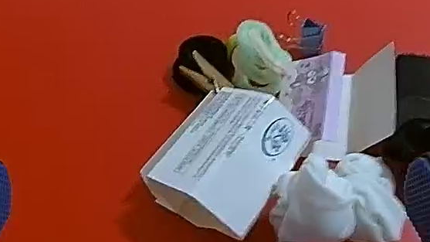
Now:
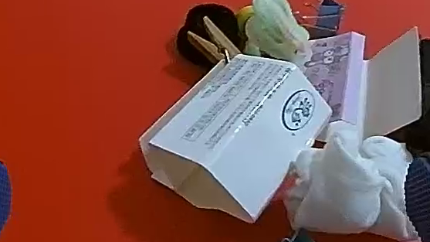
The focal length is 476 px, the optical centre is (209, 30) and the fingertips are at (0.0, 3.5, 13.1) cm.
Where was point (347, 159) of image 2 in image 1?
[315, 184]
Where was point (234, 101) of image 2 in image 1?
[218, 134]
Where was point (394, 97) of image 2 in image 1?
[372, 112]
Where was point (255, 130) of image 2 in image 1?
[237, 159]
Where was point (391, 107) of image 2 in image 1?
[369, 122]
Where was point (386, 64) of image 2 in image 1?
[366, 80]
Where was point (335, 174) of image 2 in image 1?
[306, 197]
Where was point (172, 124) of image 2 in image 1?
[165, 159]
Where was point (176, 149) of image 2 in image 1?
[169, 182]
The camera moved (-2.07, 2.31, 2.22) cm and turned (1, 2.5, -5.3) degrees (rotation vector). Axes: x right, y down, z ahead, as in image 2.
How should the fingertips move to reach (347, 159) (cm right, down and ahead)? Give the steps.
Match in image 1: (315, 184)
Lens distortion: large, but it mostly cancels out here
With the camera's turn undone = (315, 184) rotated by (-1, -2.5, 5.3) degrees = (279, 200)
Shift in x = 279 - 347 = -68 px
Pixels from centre = 279 - 209 = 70 px
Depth = (focal length * move right - pixels from centre * move ahead) / shift = (476 * (-2.07) - 70 * 2.22) / (-68) = (-985.32 - 155.4) / (-68) = -1140.72 / (-68) = 16.8 cm
Right of the camera ~ 5.1 cm
Down from the camera ~ 4.8 cm
Offset = (right, down, depth) - fingertips = (5.1, 4.8, 16.8) - (0.0, 3.5, 13.1) = (5.1, 1.3, 3.7) cm
Would the fingertips close on that exact spot? no
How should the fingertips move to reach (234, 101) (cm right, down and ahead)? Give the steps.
Match in image 1: (218, 134)
Lens distortion: small
With the camera's turn undone = (218, 134) rotated by (-1, -2.5, 5.3) degrees = (187, 142)
Shift in x = 187 - 234 = -47 px
Pixels from centre = 187 - 209 = -22 px
Depth = (focal length * move right - pixels from centre * move ahead) / shift = (476 * (-2.07) - (-22) * 2.22) / (-47) = (-985.32 - (-48.84)) / (-47) = -936.48 / (-47) = 19.9 cm
Right of the camera = (x - centre x) * depth / focal length = (234 - 209) * 19.9 / 476 = 1.0 cm
Down from the camera = (y - centre y) * depth / focal length = (101 - 30) * 19.9 / 476 = 3.0 cm
Offset = (right, down, depth) - fingertips = (1.0, 3.0, 19.9) - (0.0, 3.5, 13.1) = (1.0, -0.5, 6.8) cm
Would the fingertips close on that exact spot? no
